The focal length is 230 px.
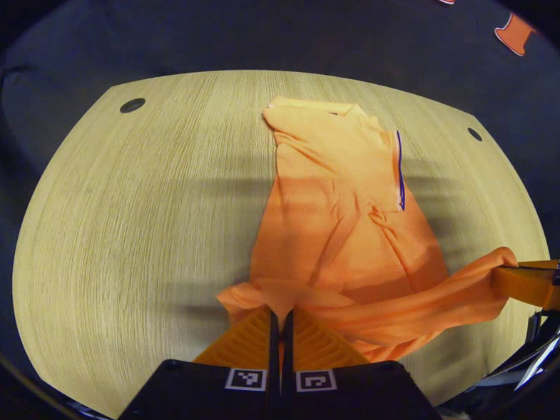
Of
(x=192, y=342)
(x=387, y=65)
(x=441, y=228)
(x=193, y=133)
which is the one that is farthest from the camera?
(x=387, y=65)

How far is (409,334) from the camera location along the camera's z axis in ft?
0.48

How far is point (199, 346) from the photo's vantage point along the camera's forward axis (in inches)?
6.64

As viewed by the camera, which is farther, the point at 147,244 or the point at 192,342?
the point at 147,244

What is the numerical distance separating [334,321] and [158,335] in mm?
168

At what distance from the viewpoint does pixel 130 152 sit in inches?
11.83

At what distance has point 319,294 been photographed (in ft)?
0.53

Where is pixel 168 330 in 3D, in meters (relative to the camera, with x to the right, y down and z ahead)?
(-0.108, 0.132, 0.173)

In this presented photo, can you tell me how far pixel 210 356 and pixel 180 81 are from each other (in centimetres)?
58.9

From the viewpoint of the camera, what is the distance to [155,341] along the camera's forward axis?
16.4 cm

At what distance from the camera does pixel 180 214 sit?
0.25m

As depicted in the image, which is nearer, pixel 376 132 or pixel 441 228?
pixel 441 228

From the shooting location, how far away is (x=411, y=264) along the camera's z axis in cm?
22.7

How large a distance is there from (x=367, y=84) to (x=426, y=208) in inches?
17.01

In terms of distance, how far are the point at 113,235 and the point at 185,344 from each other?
6.62 inches

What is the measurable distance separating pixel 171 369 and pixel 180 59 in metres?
0.56

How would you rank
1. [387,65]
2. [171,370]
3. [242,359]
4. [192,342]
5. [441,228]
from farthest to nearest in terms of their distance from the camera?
[387,65] > [441,228] > [192,342] > [242,359] > [171,370]

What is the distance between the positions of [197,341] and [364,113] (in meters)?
0.48

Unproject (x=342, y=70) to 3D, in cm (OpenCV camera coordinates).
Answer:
(14.8, -38.1, 44.0)

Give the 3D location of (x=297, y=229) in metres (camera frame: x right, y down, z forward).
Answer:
(0.019, 0.024, 0.241)

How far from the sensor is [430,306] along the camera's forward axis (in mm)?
150

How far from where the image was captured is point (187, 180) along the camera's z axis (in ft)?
0.90
